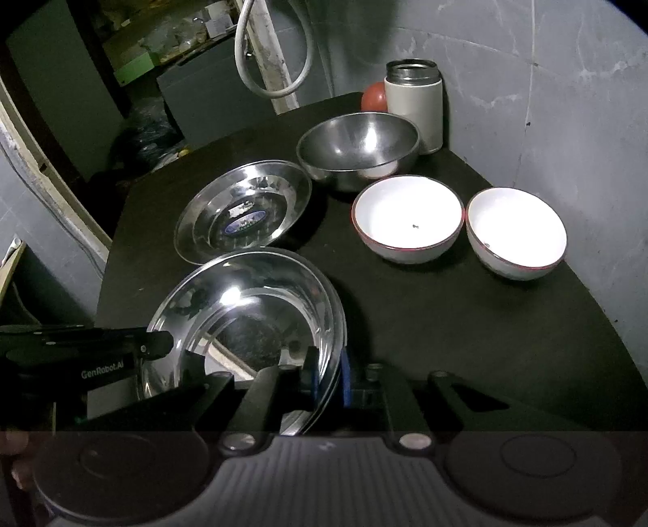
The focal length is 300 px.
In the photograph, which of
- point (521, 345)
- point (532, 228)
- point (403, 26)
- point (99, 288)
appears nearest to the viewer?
point (521, 345)

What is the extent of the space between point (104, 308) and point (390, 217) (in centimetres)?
34.7

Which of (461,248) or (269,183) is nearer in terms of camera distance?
(461,248)

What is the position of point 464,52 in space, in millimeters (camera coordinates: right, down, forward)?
(134, -224, 214)

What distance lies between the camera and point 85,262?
0.78 metres

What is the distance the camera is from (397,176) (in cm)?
25.2

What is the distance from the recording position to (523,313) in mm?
193

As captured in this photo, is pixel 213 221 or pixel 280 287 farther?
pixel 213 221

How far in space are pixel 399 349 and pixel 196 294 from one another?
0.505 feet

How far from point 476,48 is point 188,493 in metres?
0.34

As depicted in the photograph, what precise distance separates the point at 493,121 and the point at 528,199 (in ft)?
0.29

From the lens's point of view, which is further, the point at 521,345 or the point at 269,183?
the point at 269,183

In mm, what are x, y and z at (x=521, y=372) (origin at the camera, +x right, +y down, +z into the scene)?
(131, 65, 169)

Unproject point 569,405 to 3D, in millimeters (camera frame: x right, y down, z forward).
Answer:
(165, 88, 144)

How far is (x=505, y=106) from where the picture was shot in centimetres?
20.9

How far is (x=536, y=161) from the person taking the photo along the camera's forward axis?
0.677 ft

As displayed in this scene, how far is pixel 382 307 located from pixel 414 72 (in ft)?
0.80

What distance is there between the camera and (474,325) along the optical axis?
19.8cm

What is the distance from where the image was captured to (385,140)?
0.30 metres

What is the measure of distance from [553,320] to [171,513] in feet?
0.81

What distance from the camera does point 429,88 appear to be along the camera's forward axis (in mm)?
261

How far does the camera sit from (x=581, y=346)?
0.16 metres

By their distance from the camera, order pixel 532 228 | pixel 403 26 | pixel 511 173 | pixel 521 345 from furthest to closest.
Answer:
pixel 403 26
pixel 511 173
pixel 532 228
pixel 521 345
